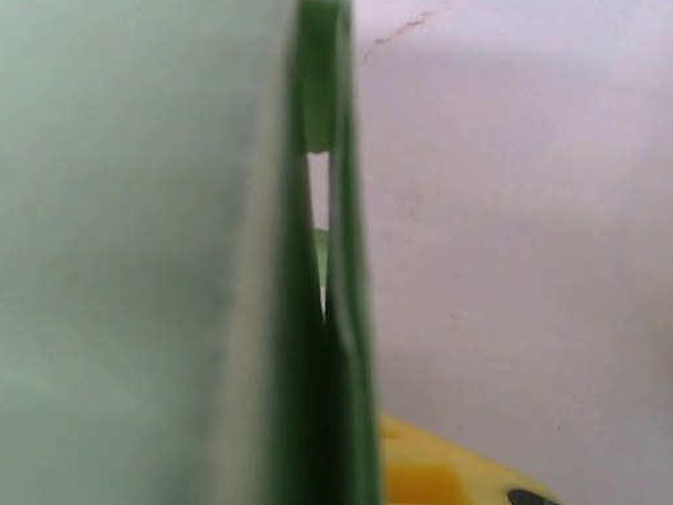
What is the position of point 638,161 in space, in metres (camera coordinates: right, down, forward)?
(0.073, -0.022, 0.128)

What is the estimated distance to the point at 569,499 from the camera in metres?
0.11

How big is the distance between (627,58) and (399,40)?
0.06 meters

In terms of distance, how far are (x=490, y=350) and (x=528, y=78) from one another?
7.1 centimetres

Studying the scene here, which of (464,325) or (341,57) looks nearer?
(464,325)

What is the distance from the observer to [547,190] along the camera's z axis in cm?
12.7

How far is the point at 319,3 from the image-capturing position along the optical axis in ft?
0.48

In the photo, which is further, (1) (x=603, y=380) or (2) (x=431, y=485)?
(1) (x=603, y=380)

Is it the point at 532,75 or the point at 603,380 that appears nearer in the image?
the point at 603,380

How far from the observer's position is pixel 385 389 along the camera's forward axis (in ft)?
0.38

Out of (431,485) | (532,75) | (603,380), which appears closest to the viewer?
(431,485)

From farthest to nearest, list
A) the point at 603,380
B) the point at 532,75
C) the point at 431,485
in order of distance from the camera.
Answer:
the point at 532,75, the point at 603,380, the point at 431,485

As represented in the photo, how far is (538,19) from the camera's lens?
0.14 metres

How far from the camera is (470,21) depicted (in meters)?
0.14

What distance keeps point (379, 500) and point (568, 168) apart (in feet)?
0.32

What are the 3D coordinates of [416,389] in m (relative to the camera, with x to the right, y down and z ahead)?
(0.018, 0.030, 0.116)

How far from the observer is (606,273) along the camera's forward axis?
4.76 inches

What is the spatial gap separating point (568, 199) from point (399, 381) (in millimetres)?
60

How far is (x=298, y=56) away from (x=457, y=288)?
7.7 cm

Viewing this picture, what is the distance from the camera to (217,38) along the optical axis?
0.15 meters

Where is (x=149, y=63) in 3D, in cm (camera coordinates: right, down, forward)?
(-5.3, -5.4, 14.5)

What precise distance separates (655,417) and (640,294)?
0.087 ft

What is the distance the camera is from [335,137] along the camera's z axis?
0.445 feet
